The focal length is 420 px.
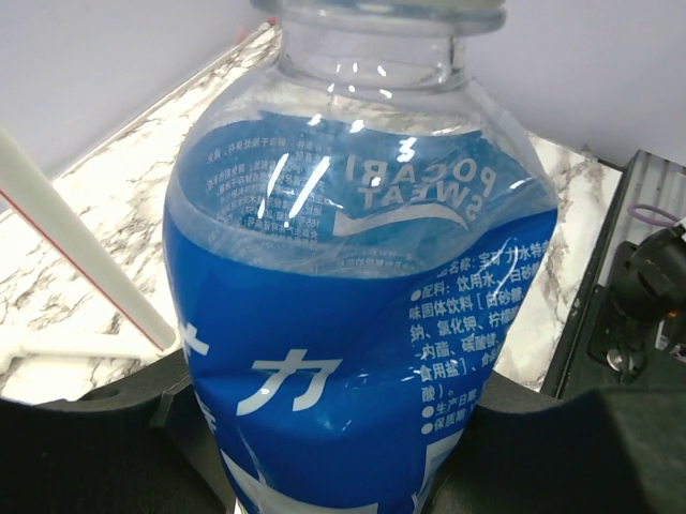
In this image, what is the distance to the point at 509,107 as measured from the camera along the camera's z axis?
75.9cm

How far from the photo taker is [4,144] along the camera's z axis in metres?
0.209

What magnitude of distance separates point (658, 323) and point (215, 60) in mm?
827

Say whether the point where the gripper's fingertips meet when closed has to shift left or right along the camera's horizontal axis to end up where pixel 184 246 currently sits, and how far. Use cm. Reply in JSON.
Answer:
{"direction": "left", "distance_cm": 1.9}

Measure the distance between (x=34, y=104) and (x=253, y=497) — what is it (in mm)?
674

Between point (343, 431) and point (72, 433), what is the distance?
0.034 m

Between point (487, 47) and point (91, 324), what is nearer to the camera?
point (91, 324)

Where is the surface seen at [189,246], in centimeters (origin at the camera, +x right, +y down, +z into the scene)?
(-2.5, -0.2, 6.7)

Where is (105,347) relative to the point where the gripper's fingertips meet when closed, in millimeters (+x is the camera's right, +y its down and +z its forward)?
(-260, 76, 312)

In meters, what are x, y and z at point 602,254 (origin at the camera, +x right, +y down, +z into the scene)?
(0.363, -0.011, 0.591)

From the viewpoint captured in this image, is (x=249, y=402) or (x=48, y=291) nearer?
(x=249, y=402)

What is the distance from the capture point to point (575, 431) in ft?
0.130

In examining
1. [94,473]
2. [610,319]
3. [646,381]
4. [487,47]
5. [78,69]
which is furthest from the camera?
[487,47]

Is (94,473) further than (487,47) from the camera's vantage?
No

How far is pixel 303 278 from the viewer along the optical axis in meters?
0.062

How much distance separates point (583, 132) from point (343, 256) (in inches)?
31.89

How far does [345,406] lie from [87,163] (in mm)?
714

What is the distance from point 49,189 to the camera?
0.245 metres

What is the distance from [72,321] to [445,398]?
1.826 feet

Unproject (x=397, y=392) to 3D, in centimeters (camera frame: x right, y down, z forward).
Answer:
(0.8, 2.0, 6.4)

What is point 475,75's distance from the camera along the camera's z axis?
2.452 feet

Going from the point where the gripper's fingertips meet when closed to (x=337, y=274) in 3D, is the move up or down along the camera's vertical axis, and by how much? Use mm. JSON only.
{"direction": "up", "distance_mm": 17}

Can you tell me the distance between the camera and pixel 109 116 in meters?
0.658

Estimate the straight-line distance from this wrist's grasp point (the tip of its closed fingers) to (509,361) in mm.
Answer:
420

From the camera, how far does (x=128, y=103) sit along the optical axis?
2.216 feet

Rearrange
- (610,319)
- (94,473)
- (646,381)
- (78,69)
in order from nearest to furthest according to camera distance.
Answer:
(94,473) → (646,381) → (610,319) → (78,69)

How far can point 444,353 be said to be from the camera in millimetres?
66
